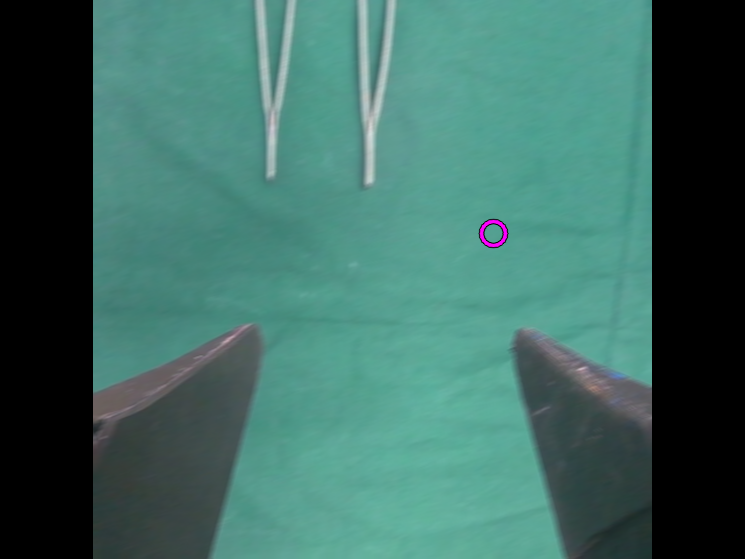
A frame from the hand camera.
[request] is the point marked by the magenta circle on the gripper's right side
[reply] Yep
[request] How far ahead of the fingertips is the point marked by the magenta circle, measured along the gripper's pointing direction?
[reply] 12.2 cm
